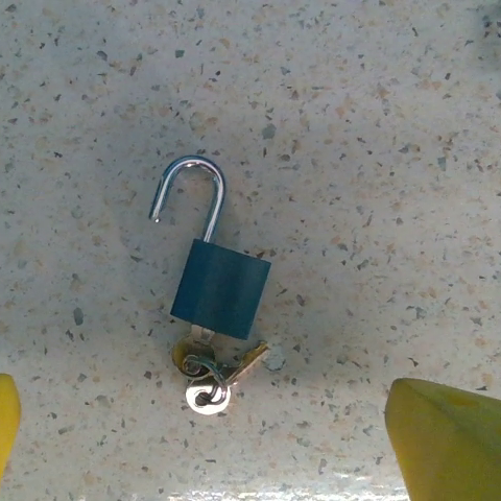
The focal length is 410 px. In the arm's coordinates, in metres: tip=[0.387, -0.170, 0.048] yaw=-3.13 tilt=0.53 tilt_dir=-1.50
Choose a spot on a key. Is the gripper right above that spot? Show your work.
Key: at (211, 376)
Spot straight below the gripper: (204, 367)
Offset right in the image ≈ 0.002 m
Offset up in the image ≈ -0.003 m
Image right, in the arm's axes = (cos(yaw), sin(yaw)) = (cos(-3.13), sin(-3.13)) = (-1.000, -0.012)
Image up, in the arm's axes = (-sin(yaw), cos(yaw)) = (0.012, -1.000)
Move = offset right * image right + offset up * image up = 0.002 * (-1.000, -0.012) + (-0.003) * (0.012, -1.000) = (-0.002, 0.003) m
New position = tip + move = (0.387, -0.170) + (-0.002, 0.003) = (0.385, -0.167) m
Length of the move = sqrt((-0.002)^2 + 0.003^2) = 0.004 m
Lined up (within 0.02 m)? 0.004 < 0.02, so yes
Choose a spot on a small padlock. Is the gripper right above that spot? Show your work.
Small padlock: at (219, 289)
Spot straight below the gripper: (204, 367)
Offset right in the image ≈ 0.004 m
Offset up in the image ≈ 0.024 m
Image right, in the arm's axes = (cos(yaw), sin(yaw)) = (cos(-3.13), sin(-3.13)) = (-1.000, -0.012)
Image up, in the arm's axes = (-sin(yaw), cos(yaw)) = (0.012, -1.000)
Move = offset right * image right + offset up * image up = 0.004 * (-1.000, -0.012) + 0.024 * (0.012, -1.000) = (-0.004, -0.024) m
New position = tip + move = (0.387, -0.170) + (-0.004, -0.024) = (0.383, -0.194) m
Length of the move = sqrt((-0.004)^2 + (-0.024)^2) = 0.024 m
Lined up (within 0.02 m)? 0.024 >= 0.02, so no
